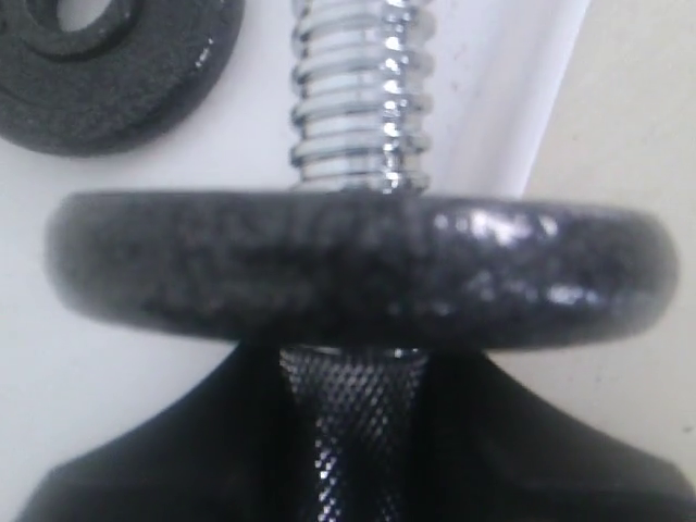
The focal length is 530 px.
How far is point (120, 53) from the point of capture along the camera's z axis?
0.525 ft

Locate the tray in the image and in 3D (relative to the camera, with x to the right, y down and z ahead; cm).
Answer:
[77, 382], at (-8.2, 4.5, 16.6)

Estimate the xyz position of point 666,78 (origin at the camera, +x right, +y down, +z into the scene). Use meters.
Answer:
(0.088, -0.044, 0.149)

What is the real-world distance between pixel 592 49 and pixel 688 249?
0.061 metres

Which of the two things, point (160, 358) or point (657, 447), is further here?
point (160, 358)

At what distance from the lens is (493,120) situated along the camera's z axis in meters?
0.155

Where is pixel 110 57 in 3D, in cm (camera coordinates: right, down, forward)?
(-7.0, -5.3, 16.1)

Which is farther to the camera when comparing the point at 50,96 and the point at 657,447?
the point at 50,96

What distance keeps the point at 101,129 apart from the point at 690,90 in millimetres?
167

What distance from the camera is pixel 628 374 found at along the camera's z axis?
0.142m

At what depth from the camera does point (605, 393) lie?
0.142 meters

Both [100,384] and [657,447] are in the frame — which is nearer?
[657,447]

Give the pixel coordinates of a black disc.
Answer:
(359,272)

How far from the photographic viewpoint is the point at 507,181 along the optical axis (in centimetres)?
15.2

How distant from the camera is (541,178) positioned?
0.151 metres

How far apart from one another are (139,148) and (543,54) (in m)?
0.126

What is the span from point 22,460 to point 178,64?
12.9 centimetres

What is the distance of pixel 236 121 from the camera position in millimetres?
168

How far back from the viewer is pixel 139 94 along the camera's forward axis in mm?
159

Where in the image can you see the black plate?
(109, 77)
